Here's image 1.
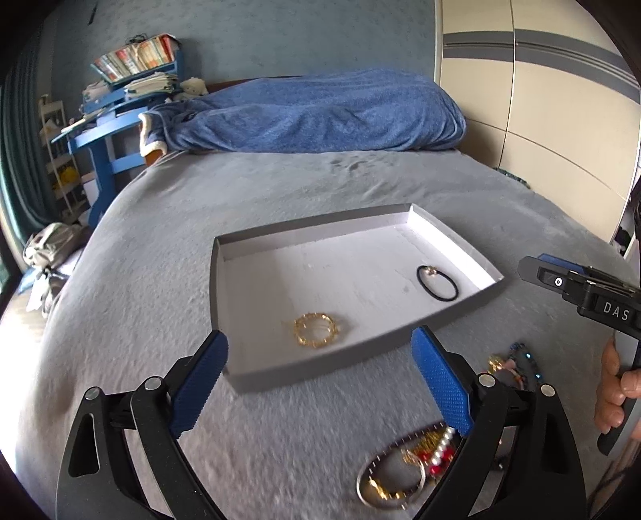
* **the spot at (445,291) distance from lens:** 25.4 centimeters.
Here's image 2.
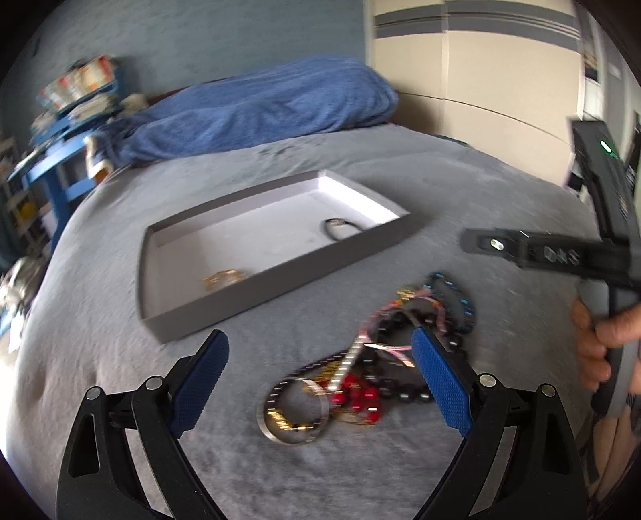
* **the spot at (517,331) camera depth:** 16.7 centimeters.
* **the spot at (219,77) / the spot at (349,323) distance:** 181.5 centimeters.
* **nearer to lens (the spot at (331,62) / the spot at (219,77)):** The spot at (331,62).
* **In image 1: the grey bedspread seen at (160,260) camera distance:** 29.6 centimeters.
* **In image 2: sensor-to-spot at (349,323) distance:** 19.9 centimeters.
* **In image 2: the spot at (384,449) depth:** 11.6 centimeters.
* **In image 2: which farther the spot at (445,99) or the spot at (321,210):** The spot at (445,99).
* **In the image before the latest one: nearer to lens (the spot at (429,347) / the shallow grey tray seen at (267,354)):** The spot at (429,347).
